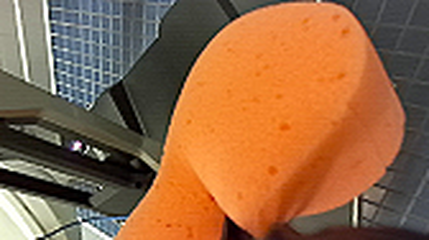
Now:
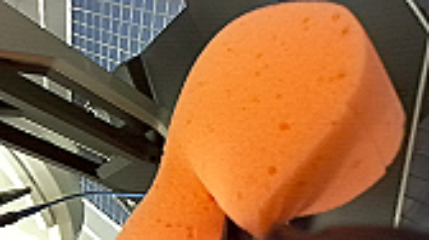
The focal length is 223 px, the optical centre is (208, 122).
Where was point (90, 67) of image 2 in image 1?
[77, 112]
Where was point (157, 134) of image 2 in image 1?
[140, 162]
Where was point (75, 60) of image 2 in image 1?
[62, 107]
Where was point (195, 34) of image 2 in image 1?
[170, 60]
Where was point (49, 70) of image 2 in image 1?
[39, 120]
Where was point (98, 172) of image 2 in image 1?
[90, 201]
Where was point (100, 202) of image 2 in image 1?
[98, 222]
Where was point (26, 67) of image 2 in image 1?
[18, 120]
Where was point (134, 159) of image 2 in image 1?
[121, 187]
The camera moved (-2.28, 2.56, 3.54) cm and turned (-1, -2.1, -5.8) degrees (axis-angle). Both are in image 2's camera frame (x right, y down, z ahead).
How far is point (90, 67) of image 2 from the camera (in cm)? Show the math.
Match in image 1: (77, 112)
Lens distortion: small
Corrected for the turn = (77, 112) rotated by (1, 2.1, 5.8) degrees = (89, 96)
Parallax in y = 96 − 67 = 29 px
Pixels from centre = 96 − 122 = -26 px
Depth = (focal length × move down − pixels from centre × move ahead) ÷ parallax = (223 × 2.56 − (-26) × 3.54) ÷ 29 = (570.88 − (-92.04)) ÷ 29 = 662.92 ÷ 29 = 22.9 cm
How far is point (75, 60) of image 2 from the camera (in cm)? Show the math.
Match in image 1: (62, 107)
Lens distortion: small
Corrected for the turn = (62, 107) rotated by (1, 2.1, 5.8) degrees = (76, 90)
Parallax in y = 90 − 60 = 30 px
Pixels from centre = 90 − 122 = -32 px
Depth = (focal length × move down − pixels from centre × move ahead) ÷ parallax = (223 × 2.56 − (-32) × 3.54) ÷ 30 = (570.88 − (-113.28)) ÷ 30 = 684.16 ÷ 30 = 22.8 cm
